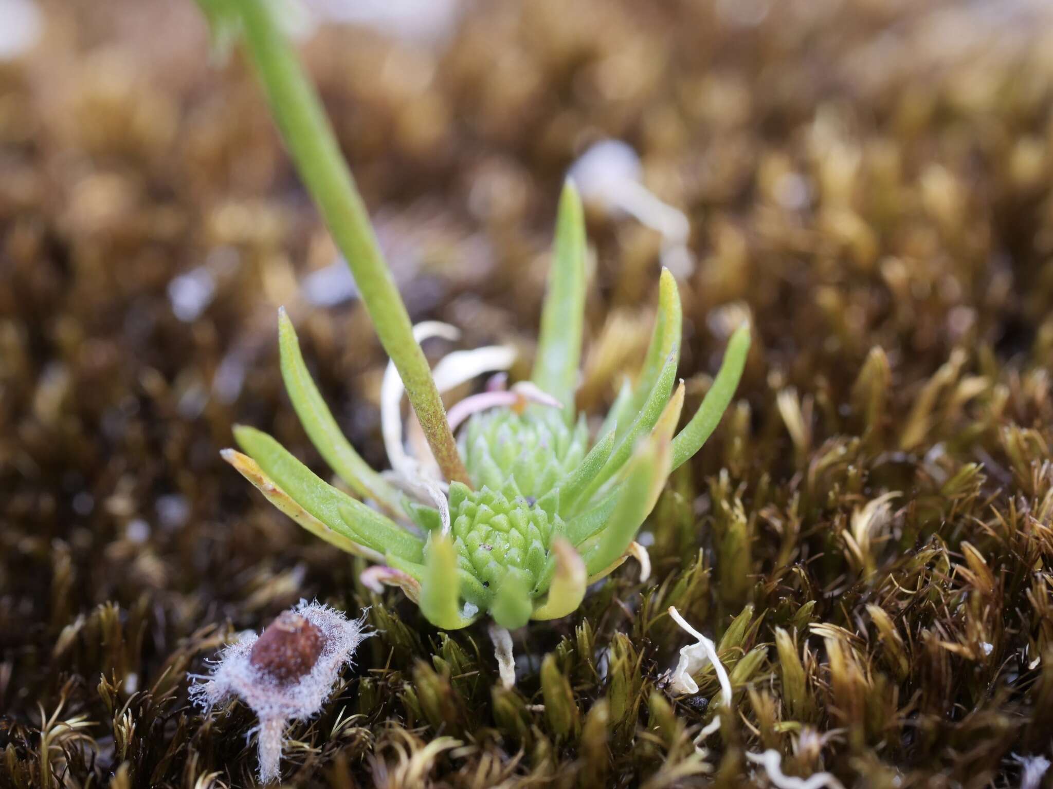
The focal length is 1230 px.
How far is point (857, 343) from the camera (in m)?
0.081
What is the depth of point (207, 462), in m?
0.082
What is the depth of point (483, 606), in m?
0.062
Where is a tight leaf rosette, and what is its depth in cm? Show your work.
Pixel: (510, 465)
Endpoints: (312, 532), (741, 373)
Size in pixels = √((741 - 312)² + (532 - 373)²) = 458 px
Physical size ≈ 2.3 cm
Distance = focal length × physical size / size in pixels = 1230 × 2.3 / 458 = 6.2 cm
